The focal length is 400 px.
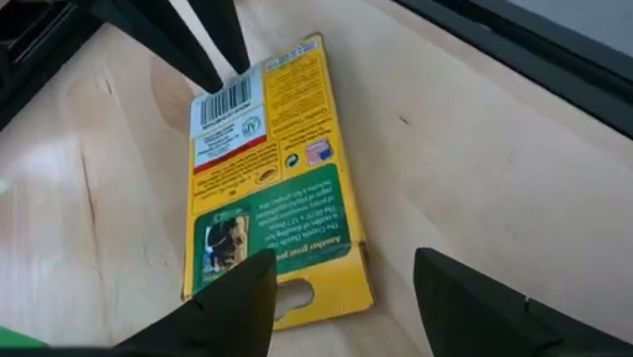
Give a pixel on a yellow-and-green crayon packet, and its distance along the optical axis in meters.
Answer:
(272, 177), 0.153 meters

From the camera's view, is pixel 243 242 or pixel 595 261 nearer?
pixel 595 261

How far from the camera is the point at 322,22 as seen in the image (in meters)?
0.187

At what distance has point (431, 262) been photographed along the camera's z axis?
3.74 inches

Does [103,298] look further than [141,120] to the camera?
No

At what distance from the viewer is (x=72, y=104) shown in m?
0.277

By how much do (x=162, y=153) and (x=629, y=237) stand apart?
191mm

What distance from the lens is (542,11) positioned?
13.5 centimetres

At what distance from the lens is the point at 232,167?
0.166 metres

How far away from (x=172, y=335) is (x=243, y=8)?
204mm

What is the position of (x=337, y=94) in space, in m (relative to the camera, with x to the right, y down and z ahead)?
(0.008, -0.034, 0.165)

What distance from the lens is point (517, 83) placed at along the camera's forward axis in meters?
0.129

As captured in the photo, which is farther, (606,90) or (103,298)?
(103,298)

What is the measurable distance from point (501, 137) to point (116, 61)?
0.253 metres

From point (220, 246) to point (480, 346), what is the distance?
0.336 feet

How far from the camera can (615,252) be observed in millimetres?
98

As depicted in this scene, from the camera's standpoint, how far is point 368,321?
0.386 ft

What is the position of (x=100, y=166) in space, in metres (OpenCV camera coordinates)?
(-0.124, -0.007, 0.227)
